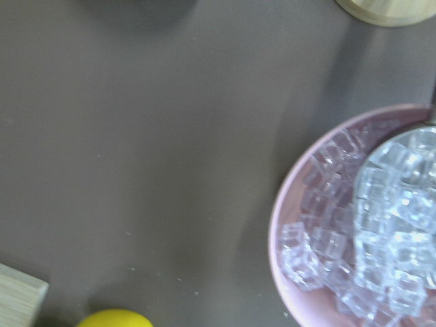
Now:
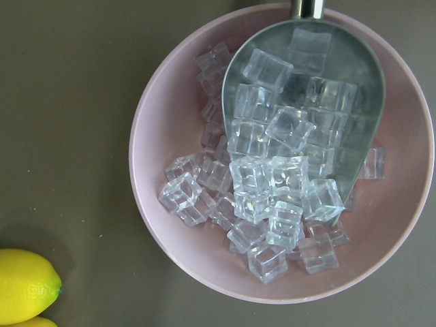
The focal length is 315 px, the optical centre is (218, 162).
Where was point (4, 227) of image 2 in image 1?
[102, 287]
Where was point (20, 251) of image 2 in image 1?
[125, 313]
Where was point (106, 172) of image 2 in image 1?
[203, 232]
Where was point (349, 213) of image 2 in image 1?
out of view
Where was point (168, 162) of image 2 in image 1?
[280, 231]
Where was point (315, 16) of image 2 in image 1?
out of view
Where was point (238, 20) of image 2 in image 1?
[370, 117]
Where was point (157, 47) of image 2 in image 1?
[254, 118]
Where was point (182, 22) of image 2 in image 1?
[277, 96]
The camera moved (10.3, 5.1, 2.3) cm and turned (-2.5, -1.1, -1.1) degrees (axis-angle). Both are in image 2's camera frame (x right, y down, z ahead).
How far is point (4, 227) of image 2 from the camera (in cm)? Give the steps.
In image 1: (102, 287)
Lens distortion: small
Corrected for the turn = (102, 287) rotated by (2.5, 1.1, 1.1) degrees = (108, 268)
Disparity in x = 108 − 4 = 104 px
Pixels from centre = 108 − 218 = -110 px
Depth = (focal length × move right − pixels from centre × move ahead) / disparity = (315 × 10.3 − (-110) × 2.3) / 104 = (3244.5 − (-253)) / 104 = 3497.5 / 104 = 33.6 cm
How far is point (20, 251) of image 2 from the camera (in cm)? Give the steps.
In image 1: (125, 313)
Lens distortion: small
Corrected for the turn = (125, 313) rotated by (2.5, 1.1, 1.1) degrees = (131, 294)
Disparity in x = 131 − 20 = 111 px
Pixels from centre = 131 − 218 = -87 px
Depth = (focal length × move right − pixels from centre × move ahead) / disparity = (315 × 10.3 − (-87) × 2.3) / 111 = (3244.5 − (-200.1)) / 111 = 3444.6 / 111 = 31.0 cm
